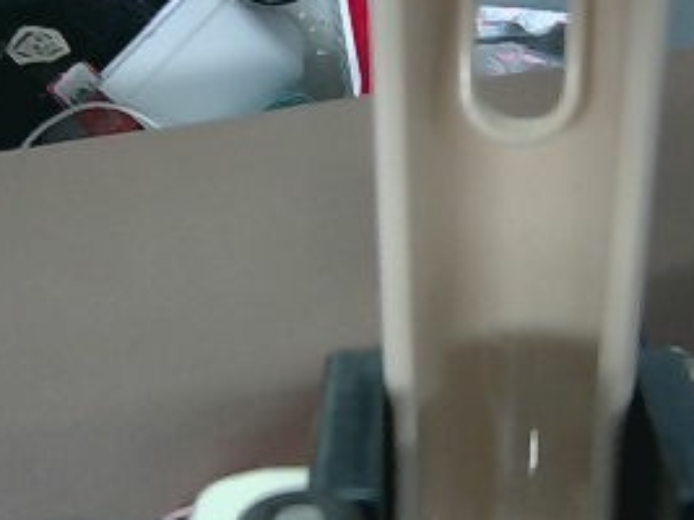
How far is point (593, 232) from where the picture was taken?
0.139 m

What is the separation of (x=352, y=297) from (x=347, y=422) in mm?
228

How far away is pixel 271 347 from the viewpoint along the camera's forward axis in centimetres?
36.4

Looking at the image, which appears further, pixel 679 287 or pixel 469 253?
pixel 679 287

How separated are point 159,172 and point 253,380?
0.068 meters

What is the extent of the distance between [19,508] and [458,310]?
258mm

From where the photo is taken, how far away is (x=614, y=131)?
0.134 m

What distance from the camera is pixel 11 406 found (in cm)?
37.1

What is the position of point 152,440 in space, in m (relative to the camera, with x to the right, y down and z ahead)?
(-0.058, 0.053, 0.368)

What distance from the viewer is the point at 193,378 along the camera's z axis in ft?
1.202

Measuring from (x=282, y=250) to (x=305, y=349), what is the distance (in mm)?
30

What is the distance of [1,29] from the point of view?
106.2cm

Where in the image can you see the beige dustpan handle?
(518, 53)

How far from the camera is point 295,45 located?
40.93 inches

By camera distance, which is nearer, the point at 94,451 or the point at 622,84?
the point at 622,84

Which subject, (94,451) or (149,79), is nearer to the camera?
(94,451)

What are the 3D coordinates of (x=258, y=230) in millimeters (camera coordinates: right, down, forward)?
(-26, -9, 362)

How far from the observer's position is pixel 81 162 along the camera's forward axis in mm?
366
